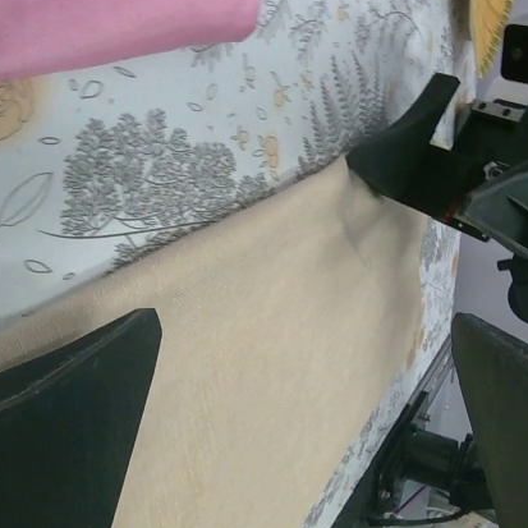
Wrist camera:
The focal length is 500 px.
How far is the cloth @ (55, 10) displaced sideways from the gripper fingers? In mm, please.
Left 66 millimeters.
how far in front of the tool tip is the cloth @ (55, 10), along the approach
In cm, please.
5.2 centimeters.
